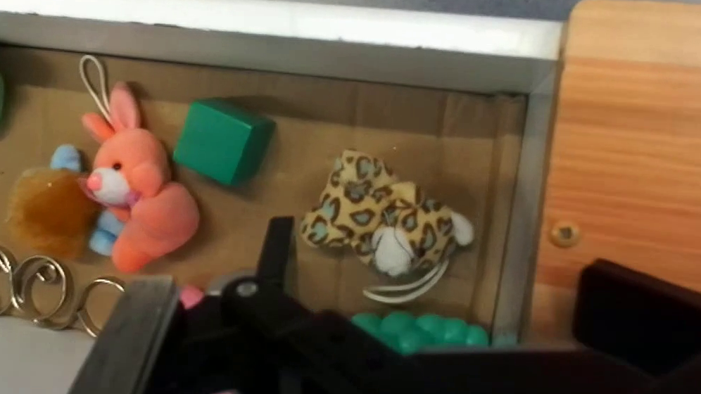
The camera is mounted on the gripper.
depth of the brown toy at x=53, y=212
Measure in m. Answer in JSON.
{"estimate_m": 0.256}
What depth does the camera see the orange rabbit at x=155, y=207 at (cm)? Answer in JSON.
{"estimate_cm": 24.4}
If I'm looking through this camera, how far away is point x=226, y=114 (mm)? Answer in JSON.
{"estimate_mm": 231}
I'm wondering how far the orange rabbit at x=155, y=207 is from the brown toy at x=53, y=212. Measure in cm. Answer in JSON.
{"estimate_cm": 5.5}
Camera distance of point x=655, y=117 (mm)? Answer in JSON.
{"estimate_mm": 127}
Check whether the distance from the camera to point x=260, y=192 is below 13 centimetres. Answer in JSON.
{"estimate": false}
